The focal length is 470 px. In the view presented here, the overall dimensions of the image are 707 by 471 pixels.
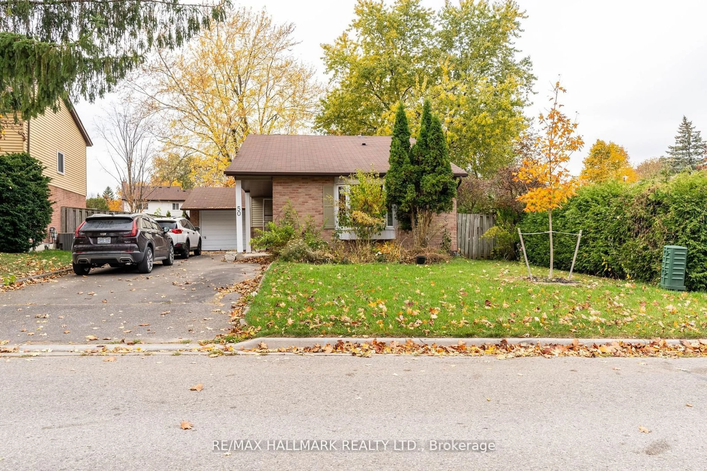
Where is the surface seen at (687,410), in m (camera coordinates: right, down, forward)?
(2.96, 1.55, 4.13)

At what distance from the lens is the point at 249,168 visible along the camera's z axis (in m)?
16.9

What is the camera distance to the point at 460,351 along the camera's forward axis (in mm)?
6293

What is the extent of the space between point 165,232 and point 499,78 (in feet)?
86.5

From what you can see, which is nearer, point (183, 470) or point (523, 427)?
point (183, 470)

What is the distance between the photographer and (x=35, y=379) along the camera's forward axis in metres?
4.92

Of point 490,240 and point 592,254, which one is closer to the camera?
point 592,254

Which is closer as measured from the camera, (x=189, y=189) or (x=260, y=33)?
(x=260, y=33)

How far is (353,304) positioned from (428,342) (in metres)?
1.98

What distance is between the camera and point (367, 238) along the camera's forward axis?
15711 mm

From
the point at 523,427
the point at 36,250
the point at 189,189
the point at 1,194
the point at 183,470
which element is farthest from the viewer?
the point at 189,189

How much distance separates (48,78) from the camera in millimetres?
10547

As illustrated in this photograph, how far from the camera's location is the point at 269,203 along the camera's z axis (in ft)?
77.3

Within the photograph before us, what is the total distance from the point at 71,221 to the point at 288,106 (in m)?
15.1

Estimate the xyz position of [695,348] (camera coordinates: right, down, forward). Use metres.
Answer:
(4.76, 1.57, 6.48)

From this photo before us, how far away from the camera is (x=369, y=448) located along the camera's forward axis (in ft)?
11.1

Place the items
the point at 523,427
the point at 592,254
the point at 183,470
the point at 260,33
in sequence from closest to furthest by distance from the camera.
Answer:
the point at 183,470 < the point at 523,427 < the point at 592,254 < the point at 260,33

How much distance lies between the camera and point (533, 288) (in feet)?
32.5

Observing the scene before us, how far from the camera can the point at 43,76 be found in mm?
10484

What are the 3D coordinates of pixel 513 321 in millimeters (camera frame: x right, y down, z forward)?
(2495, 1337, 7246)

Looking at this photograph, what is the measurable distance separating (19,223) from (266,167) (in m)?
9.05

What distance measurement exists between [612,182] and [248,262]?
1179cm

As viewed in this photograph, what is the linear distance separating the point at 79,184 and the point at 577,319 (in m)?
27.4
